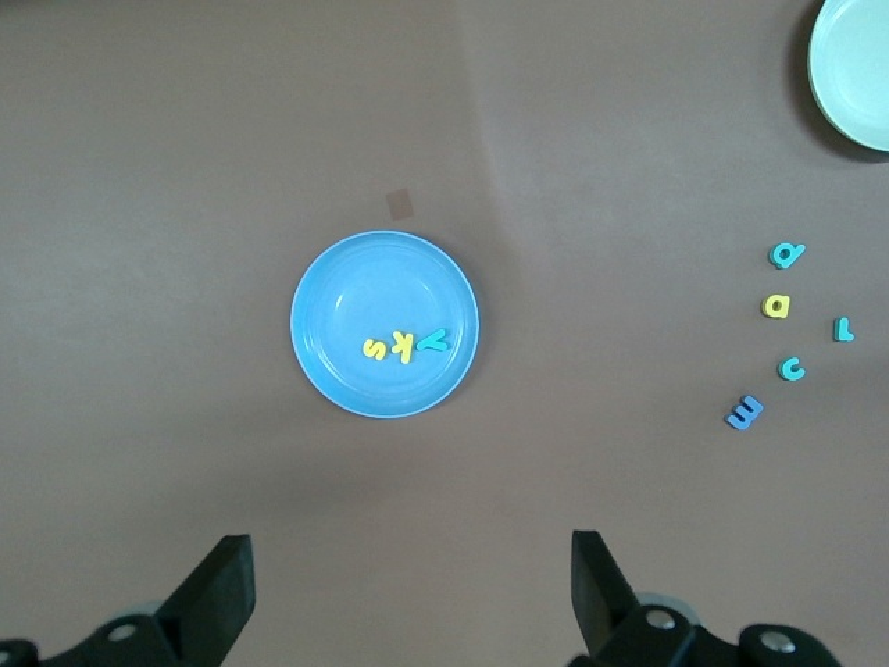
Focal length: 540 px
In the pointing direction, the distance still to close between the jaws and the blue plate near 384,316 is 17 inches.
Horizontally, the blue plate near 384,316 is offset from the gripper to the left.
